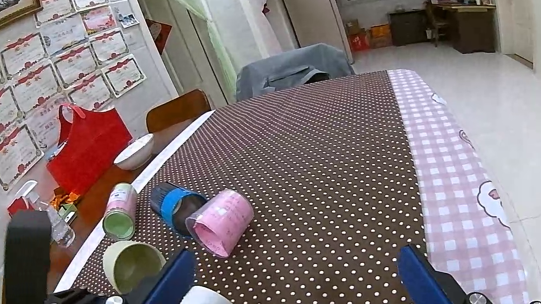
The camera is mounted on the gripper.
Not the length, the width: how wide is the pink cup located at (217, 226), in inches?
Best guess: 2 inches.

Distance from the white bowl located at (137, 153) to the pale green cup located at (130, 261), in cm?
Estimated: 50 centimeters.

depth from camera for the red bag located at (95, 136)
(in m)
I'd estimate 0.84 meters.

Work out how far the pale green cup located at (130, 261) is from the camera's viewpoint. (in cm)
28 centimeters from the camera.

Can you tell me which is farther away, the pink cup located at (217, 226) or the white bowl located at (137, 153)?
It's the white bowl.

